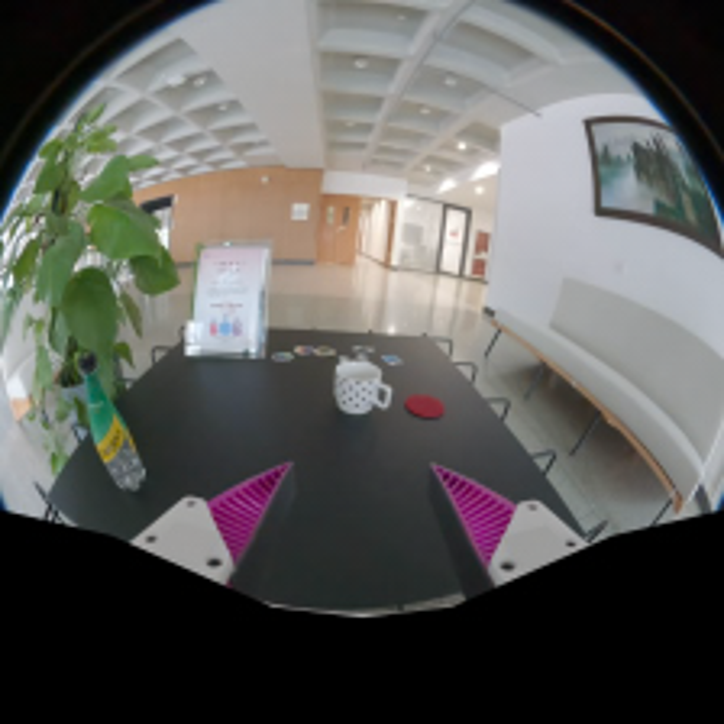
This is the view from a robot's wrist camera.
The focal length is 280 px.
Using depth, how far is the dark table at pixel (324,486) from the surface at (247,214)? About 8.09 m apart.
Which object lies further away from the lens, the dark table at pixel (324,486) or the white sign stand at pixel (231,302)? Farther: the white sign stand
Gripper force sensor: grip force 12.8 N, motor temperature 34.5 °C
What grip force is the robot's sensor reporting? 12.8 N
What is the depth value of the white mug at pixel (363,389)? 0.53 m, roughly.
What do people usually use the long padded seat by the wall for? Sitting and resting
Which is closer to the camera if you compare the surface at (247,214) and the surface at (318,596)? The surface at (318,596), I think.
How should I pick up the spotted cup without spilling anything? Hold the handle and keep it upright
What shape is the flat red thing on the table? It is round, like a disc.
